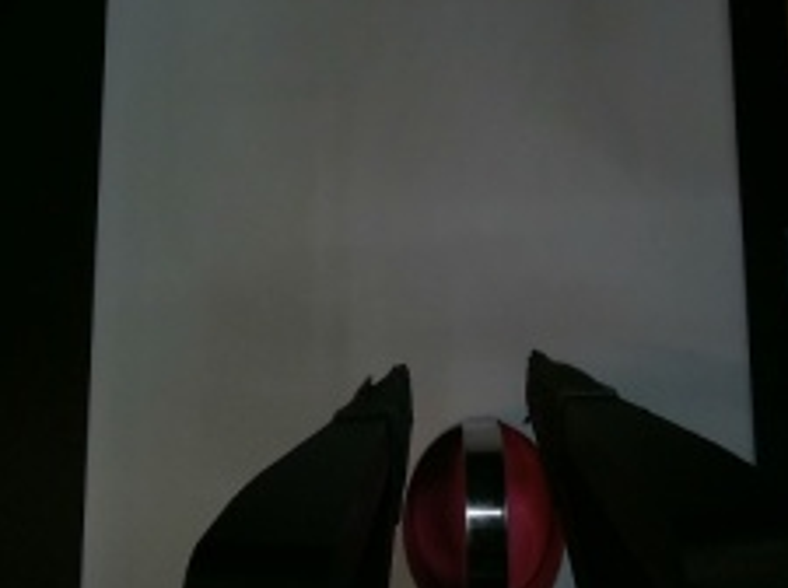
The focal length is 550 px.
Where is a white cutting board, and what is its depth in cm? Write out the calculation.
Pixel: (453, 131)
Edge pixels: (96, 313), (744, 313)
Size in the image = 744 - 96 = 648 px
Physical size ≈ 25.1 cm
Depth = focal length × physical size / size in the image = 550 × 25.1 / 648 = 21.3 cm
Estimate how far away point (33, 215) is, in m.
0.22
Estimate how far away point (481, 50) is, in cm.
22.0
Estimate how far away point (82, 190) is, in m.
0.22
